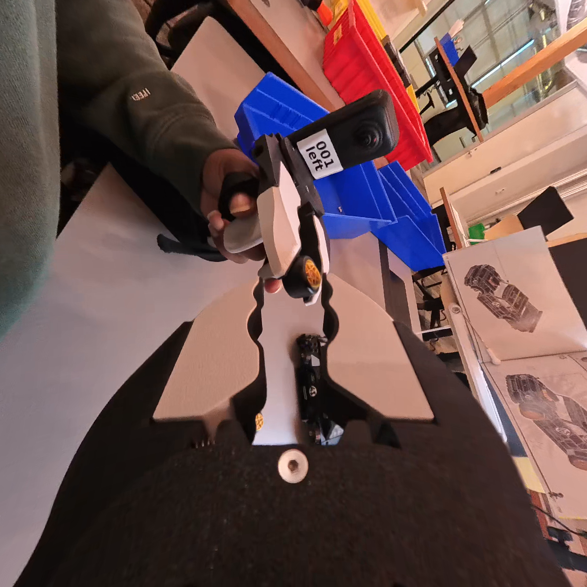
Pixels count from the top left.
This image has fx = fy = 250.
* **the spot at pixel (266, 100) camera depth:** 36.8 cm
* **closest between the spot at pixel (152, 14) and the spot at pixel (381, 417):** the spot at pixel (381, 417)
* **farther from camera (the spot at pixel (151, 83) vs the spot at pixel (551, 286)):** the spot at pixel (551, 286)
